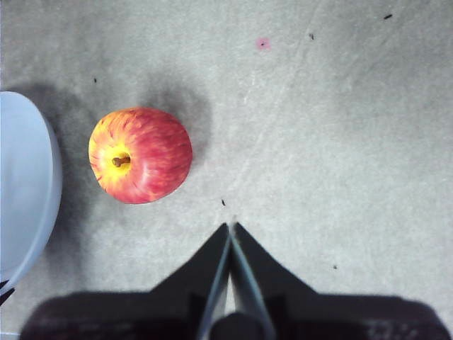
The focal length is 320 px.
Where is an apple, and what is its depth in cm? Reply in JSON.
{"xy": [141, 154], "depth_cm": 22.3}
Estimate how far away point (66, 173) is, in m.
0.324
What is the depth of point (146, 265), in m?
0.308
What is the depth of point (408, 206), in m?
0.237
